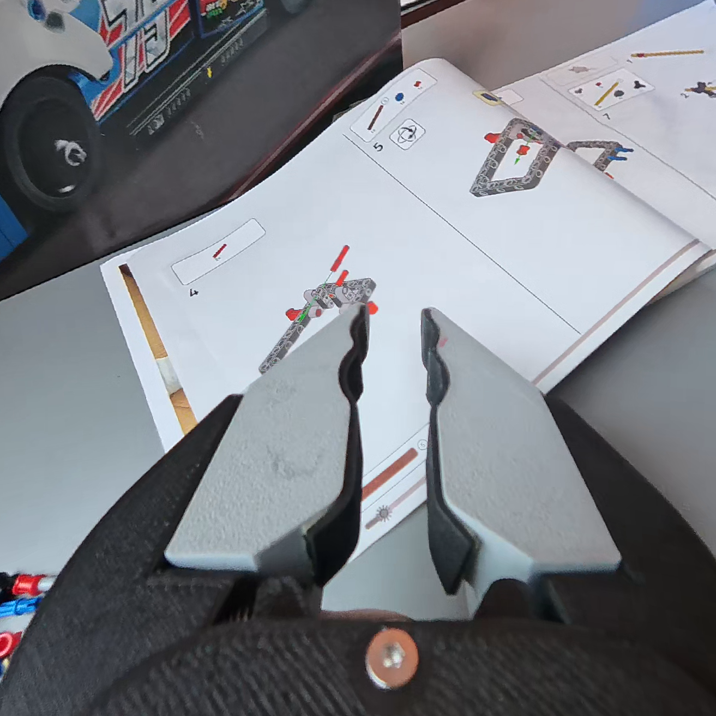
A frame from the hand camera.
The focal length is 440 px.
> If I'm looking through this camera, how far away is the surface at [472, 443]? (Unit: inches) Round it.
About 3 in.
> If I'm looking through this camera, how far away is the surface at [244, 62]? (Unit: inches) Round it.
About 9 in.
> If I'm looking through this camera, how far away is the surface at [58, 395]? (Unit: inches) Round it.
About 9 in.
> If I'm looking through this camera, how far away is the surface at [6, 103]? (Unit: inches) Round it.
About 8 in.
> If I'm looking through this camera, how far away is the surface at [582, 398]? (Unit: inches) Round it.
About 8 in.
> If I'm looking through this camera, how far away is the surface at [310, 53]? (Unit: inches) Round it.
About 10 in.
